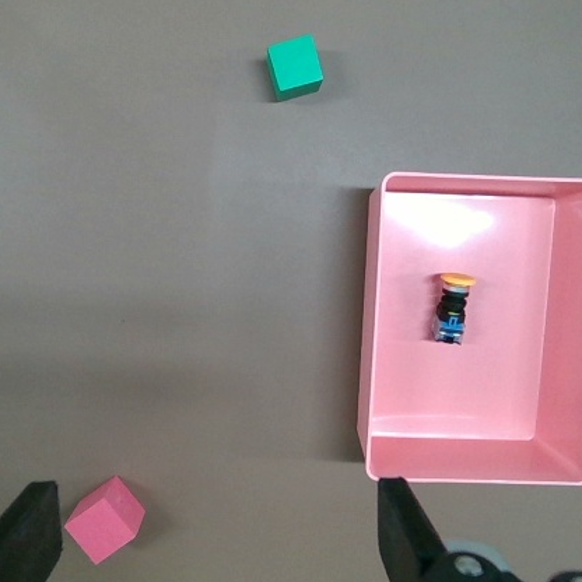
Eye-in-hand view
Is the pink cube at x=104, y=522 skinnier than 50 millimetres? Write 1 for yes and 0 for no.
0
If the green cube at x=294, y=63 stays put, which way does the pink cube at x=104, y=522 go to reach it, right or left?
right
Image-space vertical direction needed to move the pink cube at x=104, y=522 onto the green cube at x=294, y=63: up or down?
up
